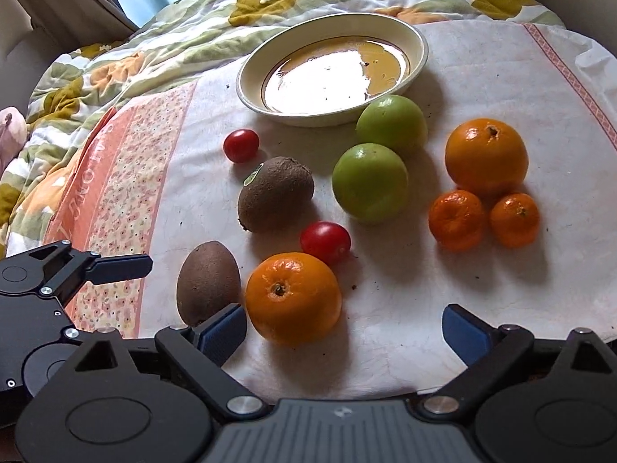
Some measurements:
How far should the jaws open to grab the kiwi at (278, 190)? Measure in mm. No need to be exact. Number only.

47

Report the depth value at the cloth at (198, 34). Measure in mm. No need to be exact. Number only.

867

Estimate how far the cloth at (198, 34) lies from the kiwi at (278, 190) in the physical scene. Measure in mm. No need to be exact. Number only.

960

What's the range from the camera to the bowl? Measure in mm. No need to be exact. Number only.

344

